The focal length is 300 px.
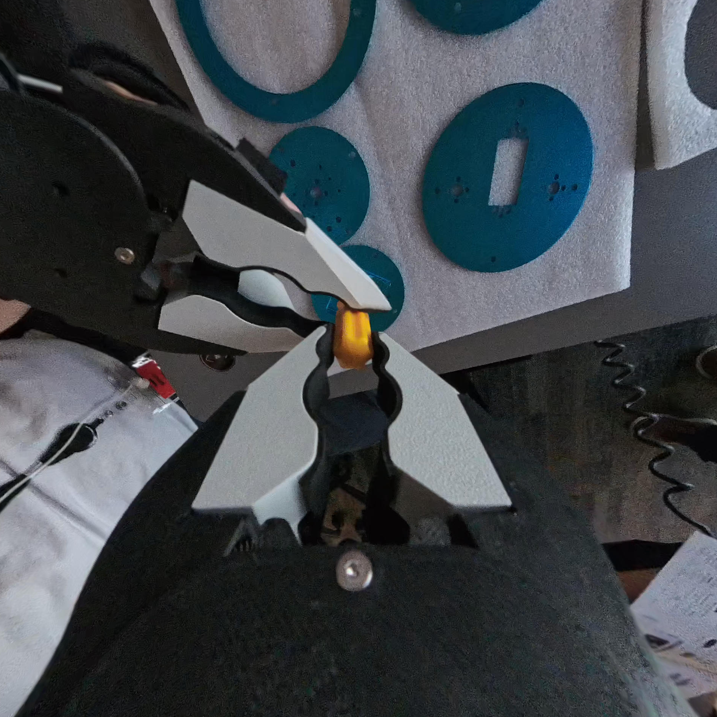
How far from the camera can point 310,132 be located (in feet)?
0.699

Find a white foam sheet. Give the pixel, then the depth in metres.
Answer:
[427,85], 0.201 metres

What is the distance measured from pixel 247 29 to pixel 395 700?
0.989ft

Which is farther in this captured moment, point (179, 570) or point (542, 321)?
point (542, 321)

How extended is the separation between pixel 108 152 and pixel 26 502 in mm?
325

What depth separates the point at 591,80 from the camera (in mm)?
198

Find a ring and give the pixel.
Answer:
(231, 89)

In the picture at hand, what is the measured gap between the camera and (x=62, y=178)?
9.2 cm

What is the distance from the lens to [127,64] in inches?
7.95

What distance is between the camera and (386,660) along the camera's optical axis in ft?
0.135

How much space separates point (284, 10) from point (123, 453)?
39.7 centimetres

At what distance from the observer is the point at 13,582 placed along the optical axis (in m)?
0.239

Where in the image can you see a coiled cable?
[644, 427]

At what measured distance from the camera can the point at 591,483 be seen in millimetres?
1315

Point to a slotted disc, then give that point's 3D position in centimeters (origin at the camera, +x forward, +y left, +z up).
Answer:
(546,215), at (23.3, -14.4, 10.9)

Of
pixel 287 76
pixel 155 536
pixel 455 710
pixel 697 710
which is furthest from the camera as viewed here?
pixel 697 710

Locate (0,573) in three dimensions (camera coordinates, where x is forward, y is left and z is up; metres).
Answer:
(0.237, 0.278, -0.167)

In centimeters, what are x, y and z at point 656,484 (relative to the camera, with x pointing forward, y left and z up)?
(129.6, -127.2, -53.8)

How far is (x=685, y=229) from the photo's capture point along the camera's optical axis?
0.239 meters

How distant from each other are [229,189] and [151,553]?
0.106 metres

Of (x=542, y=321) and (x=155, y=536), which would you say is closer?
(x=155, y=536)
